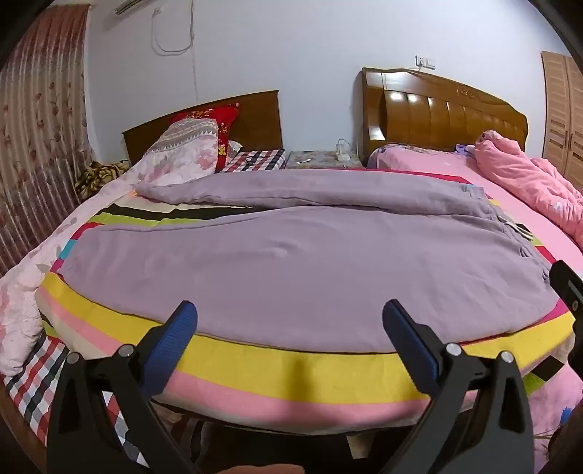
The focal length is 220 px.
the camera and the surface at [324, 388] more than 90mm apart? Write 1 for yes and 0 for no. 1
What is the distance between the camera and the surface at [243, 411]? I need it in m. I'd say 0.136m.
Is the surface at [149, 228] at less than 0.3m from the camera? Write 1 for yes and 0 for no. 0
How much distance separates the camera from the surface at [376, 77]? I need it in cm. The camera is 115.3cm from the surface at [376, 77].
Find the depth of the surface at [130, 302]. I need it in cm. 22.4cm or so.
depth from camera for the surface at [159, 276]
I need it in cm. Somewhere near 25.9cm.
